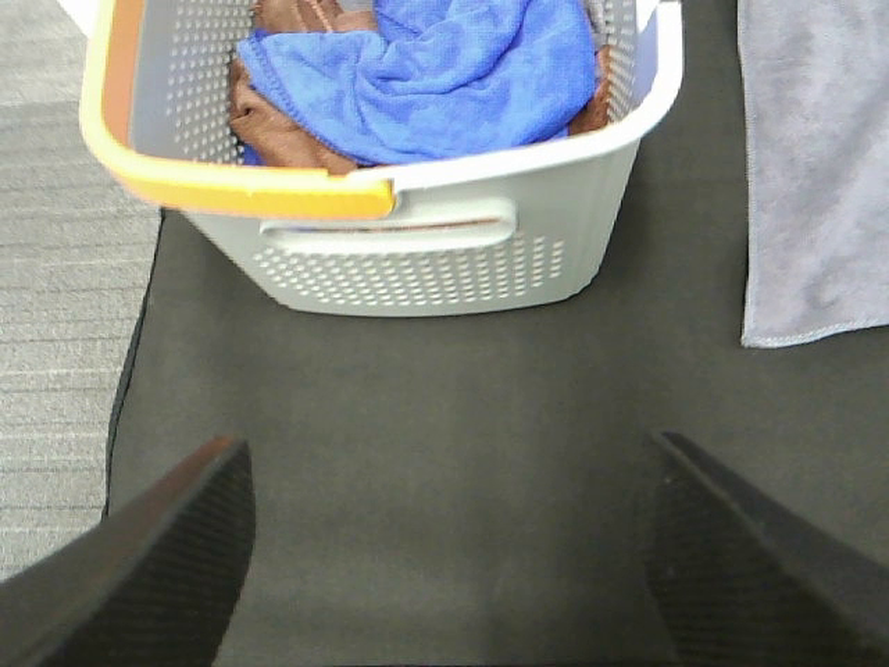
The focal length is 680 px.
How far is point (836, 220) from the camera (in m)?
0.442
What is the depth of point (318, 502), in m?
0.416
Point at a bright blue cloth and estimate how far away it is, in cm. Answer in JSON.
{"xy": [432, 71], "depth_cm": 43.8}
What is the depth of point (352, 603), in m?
0.392
